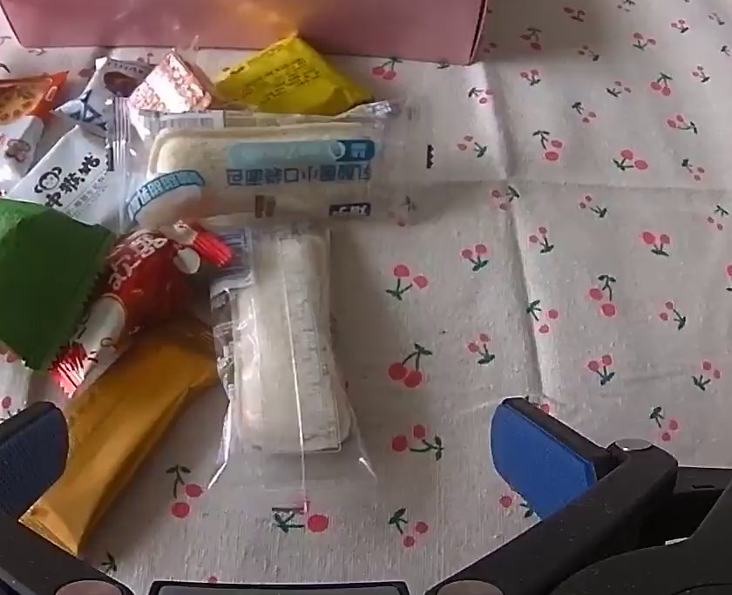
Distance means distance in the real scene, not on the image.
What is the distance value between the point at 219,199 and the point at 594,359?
154 mm

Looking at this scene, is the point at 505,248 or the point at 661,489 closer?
the point at 661,489

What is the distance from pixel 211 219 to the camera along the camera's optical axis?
0.784ft

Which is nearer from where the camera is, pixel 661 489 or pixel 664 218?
pixel 661 489

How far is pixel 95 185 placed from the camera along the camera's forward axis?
0.249 m

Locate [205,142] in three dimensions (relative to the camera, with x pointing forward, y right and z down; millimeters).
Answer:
(227, -58, -56)

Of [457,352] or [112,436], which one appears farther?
[457,352]

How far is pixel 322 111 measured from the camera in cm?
27.1

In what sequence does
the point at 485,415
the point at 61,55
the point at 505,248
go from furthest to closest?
the point at 61,55, the point at 505,248, the point at 485,415

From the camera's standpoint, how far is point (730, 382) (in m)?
0.233

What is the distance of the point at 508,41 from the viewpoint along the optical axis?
0.321 meters

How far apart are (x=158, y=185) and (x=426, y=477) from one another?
0.463 ft

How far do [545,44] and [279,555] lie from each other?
0.278 meters

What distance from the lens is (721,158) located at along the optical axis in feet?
0.936

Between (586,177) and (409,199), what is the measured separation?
83 mm

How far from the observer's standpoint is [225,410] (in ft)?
0.725

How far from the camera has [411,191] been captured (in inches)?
10.70

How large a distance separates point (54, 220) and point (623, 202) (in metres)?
0.232

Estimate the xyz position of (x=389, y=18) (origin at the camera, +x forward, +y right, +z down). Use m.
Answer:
(0.287, 0.014, -0.131)

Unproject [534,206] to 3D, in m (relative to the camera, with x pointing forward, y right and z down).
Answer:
(0.269, 0.072, -0.037)

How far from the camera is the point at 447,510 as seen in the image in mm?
209

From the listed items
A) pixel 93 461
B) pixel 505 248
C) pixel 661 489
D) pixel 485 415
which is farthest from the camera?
pixel 505 248
